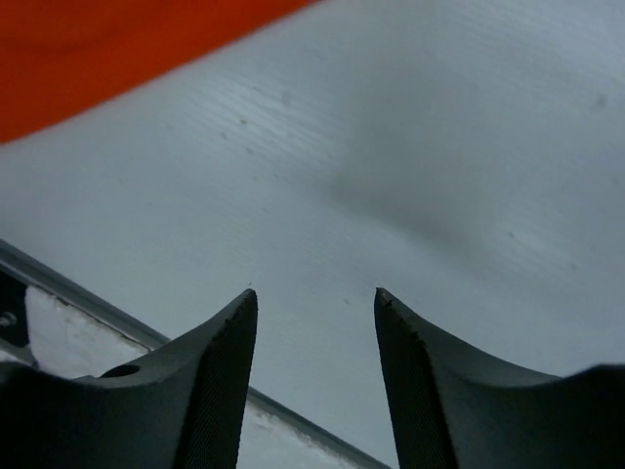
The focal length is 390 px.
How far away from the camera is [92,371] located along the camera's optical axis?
13.31 inches

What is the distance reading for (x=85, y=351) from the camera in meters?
0.325

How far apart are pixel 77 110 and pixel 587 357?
333mm

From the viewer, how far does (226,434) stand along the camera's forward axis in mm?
93

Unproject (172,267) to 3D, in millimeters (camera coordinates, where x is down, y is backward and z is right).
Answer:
(19, -271, -105)

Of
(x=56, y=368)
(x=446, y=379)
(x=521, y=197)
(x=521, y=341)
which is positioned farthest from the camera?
(x=56, y=368)

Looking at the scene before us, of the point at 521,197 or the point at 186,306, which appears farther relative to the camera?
the point at 186,306

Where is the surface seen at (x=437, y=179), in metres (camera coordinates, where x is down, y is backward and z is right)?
(-0.031, -0.192, 0.058)

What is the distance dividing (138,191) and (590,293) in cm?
27.1

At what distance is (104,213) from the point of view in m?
0.270

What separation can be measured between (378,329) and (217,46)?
16.3 cm

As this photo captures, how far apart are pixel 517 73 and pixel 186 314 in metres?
0.256

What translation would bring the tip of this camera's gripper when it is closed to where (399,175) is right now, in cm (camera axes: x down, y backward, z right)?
(-5.1, -4.7, 4.2)

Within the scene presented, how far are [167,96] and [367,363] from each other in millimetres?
206

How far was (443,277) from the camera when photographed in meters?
0.212

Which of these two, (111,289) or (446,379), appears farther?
(111,289)

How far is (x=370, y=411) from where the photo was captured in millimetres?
270

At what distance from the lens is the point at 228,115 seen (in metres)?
0.212

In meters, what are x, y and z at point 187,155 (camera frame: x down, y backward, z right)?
(-0.051, -0.231, -0.080)

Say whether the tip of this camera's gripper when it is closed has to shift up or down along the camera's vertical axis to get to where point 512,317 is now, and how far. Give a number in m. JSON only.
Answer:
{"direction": "down", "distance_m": 0.024}

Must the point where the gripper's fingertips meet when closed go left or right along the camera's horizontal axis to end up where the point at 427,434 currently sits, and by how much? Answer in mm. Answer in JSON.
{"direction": "right", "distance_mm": 23}

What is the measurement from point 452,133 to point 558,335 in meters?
0.125

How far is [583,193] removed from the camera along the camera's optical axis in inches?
6.90

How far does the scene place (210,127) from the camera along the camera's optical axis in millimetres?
218

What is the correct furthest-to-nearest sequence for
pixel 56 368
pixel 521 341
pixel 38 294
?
pixel 56 368
pixel 38 294
pixel 521 341

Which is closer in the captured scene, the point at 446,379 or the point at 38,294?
the point at 446,379

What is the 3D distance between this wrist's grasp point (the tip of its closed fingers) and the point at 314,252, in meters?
0.082
